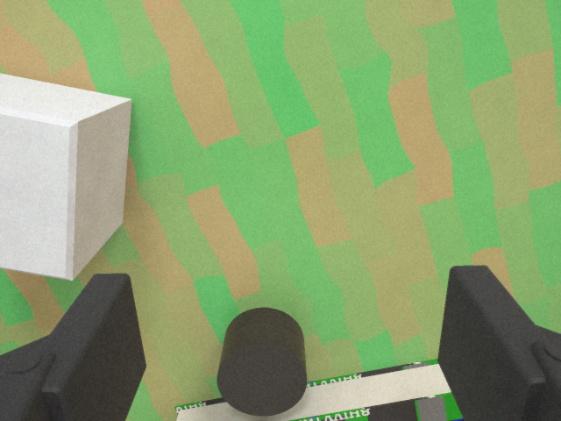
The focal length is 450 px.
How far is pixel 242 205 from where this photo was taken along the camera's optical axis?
0.17 metres

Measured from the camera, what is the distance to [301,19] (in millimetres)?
147

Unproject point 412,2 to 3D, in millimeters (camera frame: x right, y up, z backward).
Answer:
(42, 67, -145)

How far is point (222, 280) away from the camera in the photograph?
0.18 meters

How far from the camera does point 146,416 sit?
0.21 meters

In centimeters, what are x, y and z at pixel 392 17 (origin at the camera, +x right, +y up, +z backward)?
(3.6, 6.3, -14.7)

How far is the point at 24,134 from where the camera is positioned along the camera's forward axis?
0.373 ft

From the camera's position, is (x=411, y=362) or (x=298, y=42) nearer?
(x=298, y=42)

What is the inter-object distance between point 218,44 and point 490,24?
0.09 m

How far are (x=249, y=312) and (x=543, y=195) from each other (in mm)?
121

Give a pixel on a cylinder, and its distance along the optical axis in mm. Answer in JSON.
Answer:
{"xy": [263, 362], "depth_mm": 167}

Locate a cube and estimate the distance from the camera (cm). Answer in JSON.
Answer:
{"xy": [59, 174], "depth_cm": 11.8}

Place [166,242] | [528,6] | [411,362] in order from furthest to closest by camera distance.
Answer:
1. [411,362]
2. [166,242]
3. [528,6]

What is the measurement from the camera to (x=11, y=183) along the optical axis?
0.389 feet

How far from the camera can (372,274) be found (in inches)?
7.11

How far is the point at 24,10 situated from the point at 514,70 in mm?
163

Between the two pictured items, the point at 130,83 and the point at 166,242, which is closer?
the point at 130,83

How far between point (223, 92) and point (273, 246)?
2.40 inches

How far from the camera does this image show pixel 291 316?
18.8cm
